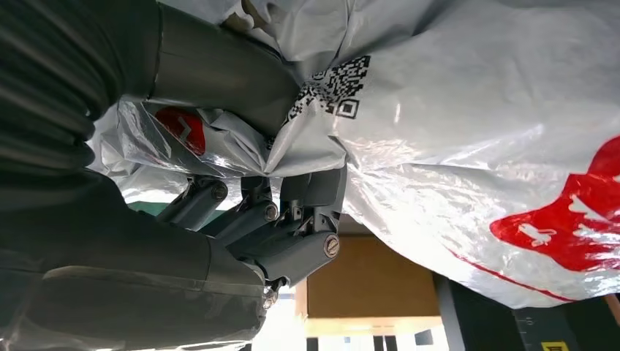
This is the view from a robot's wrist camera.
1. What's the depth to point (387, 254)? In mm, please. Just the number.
444
